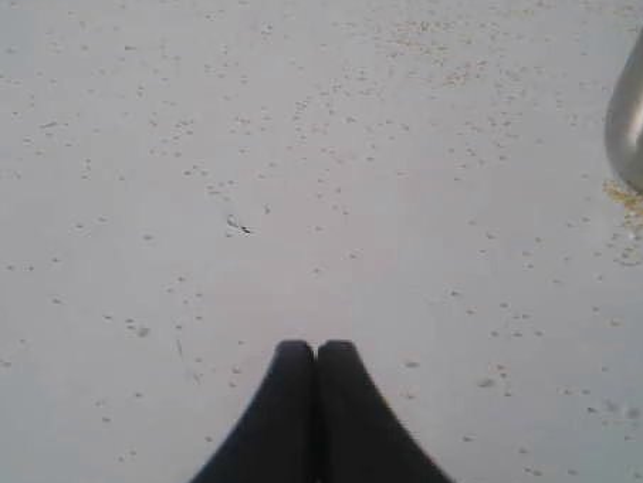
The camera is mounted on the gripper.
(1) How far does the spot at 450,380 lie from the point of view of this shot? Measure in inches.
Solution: 10.6 inches
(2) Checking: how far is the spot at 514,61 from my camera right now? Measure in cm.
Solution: 41.6 centimetres
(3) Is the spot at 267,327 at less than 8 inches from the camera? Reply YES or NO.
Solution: NO
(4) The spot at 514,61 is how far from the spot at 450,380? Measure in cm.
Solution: 22.6 centimetres
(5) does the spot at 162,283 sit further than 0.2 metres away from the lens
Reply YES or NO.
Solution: YES
